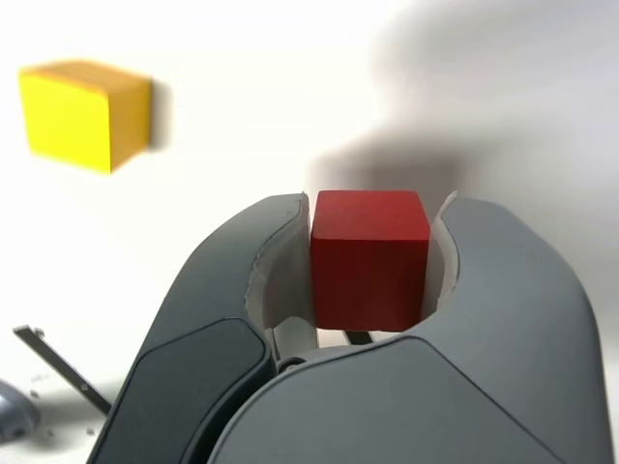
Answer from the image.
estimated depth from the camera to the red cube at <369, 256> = 11.6 centimetres
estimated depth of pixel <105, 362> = 32.7 centimetres
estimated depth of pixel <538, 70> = 17.2 centimetres
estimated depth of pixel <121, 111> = 17.5 centimetres
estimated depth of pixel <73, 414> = 38.0 centimetres
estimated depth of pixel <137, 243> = 25.3 centimetres
